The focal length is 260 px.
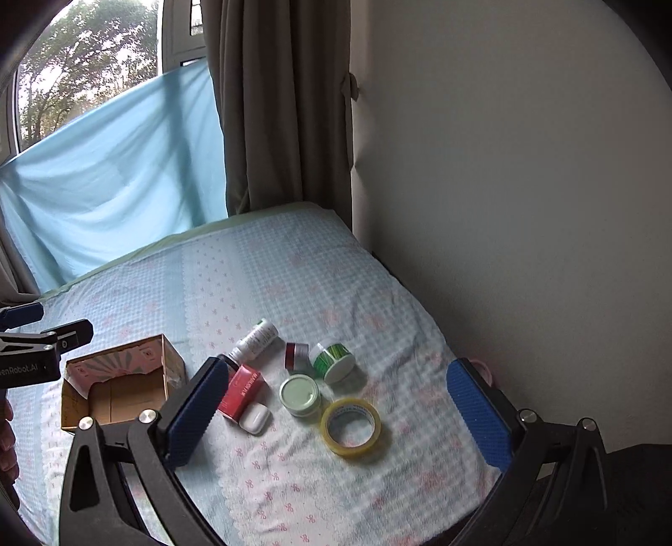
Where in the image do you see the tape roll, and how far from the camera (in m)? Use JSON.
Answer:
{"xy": [350, 426], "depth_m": 0.393}

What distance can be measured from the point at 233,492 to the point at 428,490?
0.318 m

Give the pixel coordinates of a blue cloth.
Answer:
[114, 167]

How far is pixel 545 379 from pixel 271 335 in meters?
0.604

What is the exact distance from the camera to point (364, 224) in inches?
39.41

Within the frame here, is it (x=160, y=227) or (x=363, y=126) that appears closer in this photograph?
(x=363, y=126)

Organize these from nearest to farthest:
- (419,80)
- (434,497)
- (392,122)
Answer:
1. (434,497)
2. (419,80)
3. (392,122)

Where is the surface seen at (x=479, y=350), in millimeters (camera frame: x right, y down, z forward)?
(377, 168, 596)

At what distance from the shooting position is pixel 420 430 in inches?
14.95

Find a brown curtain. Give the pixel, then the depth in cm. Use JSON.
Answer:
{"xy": [284, 104], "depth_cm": 68.9}

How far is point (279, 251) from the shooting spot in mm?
720

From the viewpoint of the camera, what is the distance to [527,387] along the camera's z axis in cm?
44.7

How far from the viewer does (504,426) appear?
0.061m

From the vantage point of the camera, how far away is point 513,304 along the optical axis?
462 millimetres

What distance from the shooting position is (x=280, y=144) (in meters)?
0.793

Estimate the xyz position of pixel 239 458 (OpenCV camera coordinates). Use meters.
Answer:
(-0.166, 0.292, 0.346)

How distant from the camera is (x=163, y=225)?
936mm

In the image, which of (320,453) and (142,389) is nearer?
(320,453)

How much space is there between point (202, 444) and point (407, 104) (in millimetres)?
916

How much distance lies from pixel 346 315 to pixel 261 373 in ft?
0.722

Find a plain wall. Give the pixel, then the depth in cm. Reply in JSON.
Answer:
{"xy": [505, 167], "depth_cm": 38.2}
